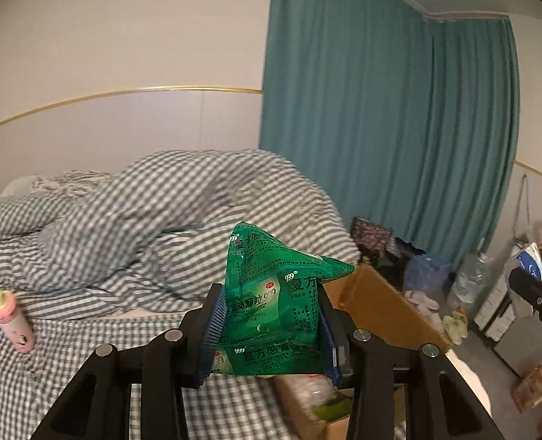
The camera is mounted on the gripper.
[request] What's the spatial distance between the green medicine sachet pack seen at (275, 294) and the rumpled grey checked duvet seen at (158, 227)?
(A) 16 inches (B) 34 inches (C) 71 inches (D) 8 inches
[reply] A
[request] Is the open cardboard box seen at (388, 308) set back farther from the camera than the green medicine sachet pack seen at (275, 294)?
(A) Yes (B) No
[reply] A
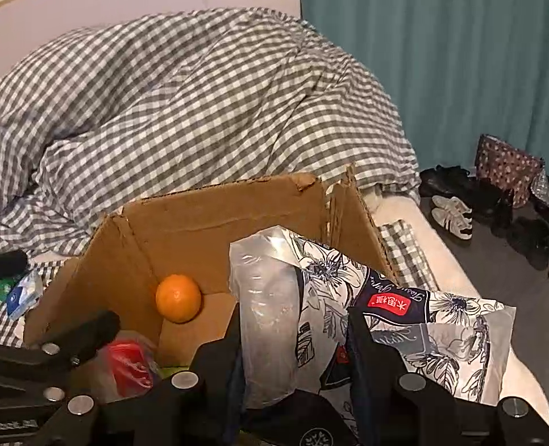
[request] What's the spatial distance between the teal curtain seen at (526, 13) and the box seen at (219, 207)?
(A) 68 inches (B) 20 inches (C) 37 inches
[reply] A
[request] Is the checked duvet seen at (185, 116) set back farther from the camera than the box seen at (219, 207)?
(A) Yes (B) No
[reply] A
